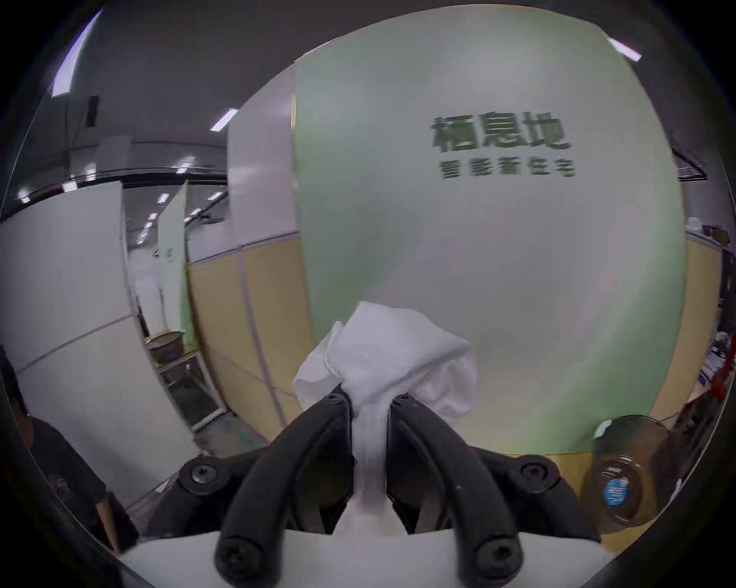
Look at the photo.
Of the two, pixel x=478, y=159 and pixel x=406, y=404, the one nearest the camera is pixel x=406, y=404.
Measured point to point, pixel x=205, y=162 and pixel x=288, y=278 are 669.3 cm apart.
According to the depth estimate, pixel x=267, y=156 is 64.2 cm from the camera.
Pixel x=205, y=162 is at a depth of 427.3 cm.
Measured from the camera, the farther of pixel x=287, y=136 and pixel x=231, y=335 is pixel x=231, y=335.
